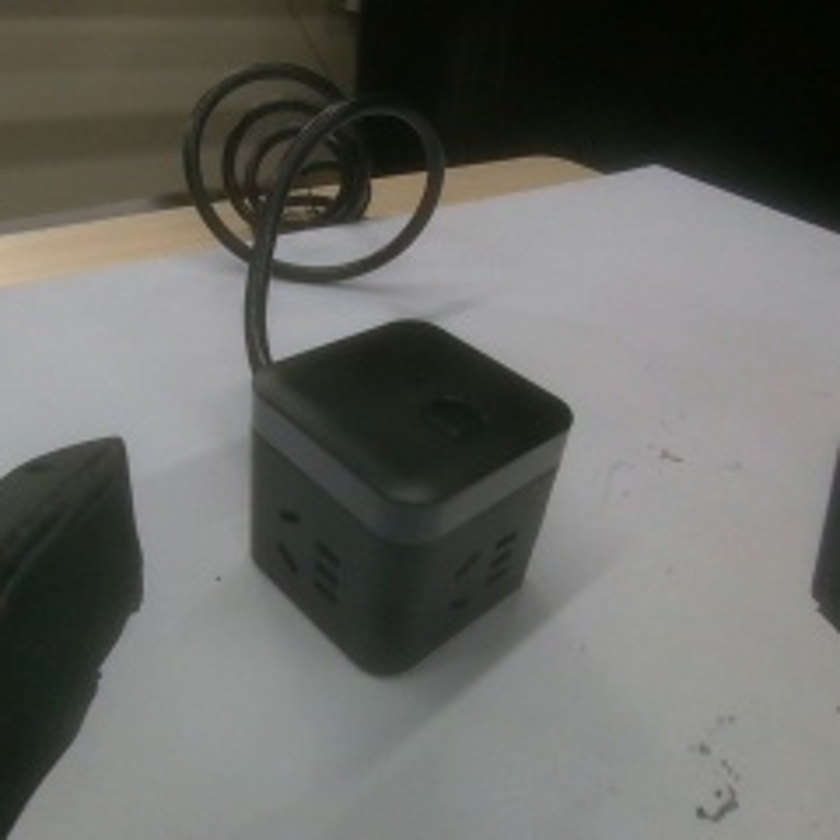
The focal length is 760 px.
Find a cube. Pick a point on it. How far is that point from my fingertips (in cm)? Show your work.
Where the fingertips would meet: at (467, 470), depth: about 11.4 cm
Cube: at (407, 484), depth: about 15.2 cm
Forward = object depth - fingertip depth = 15.2 - 11.4 = 3.8 cm
Right of the fingertips: about -0.9 cm
Down from the fingertips: about 0.5 cm
Total distance = sqrt(forward^2 + right^2 + down^2) = sqrt(3.8^2 + (-0.9)^2 + 0.5^2) = 3.9 cm
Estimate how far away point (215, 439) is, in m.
0.246
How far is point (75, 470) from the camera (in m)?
0.075
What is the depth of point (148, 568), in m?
0.199
